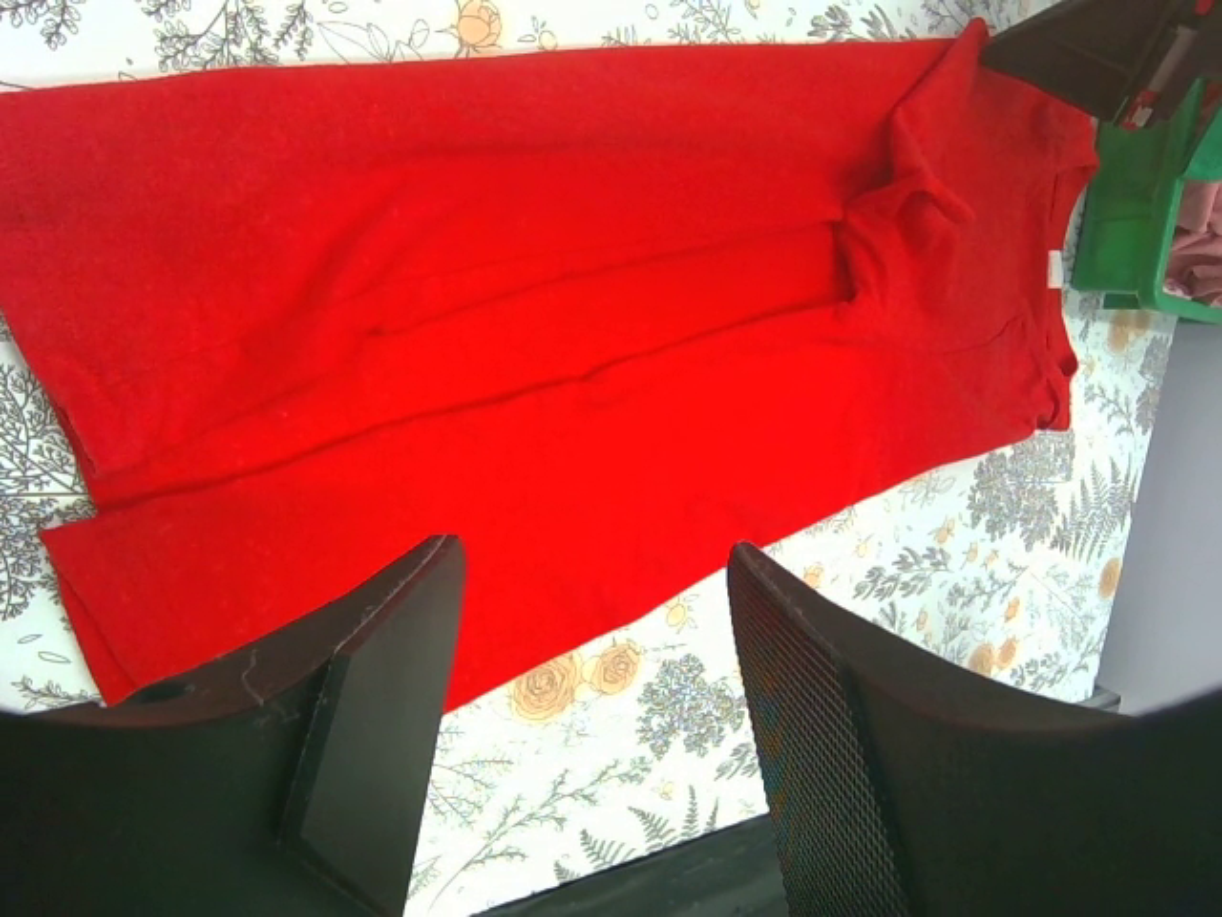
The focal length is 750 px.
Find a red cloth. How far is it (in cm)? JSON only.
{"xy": [604, 316], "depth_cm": 32.8}
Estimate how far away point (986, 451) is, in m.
0.49
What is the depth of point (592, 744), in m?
0.38
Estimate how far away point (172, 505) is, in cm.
24.5
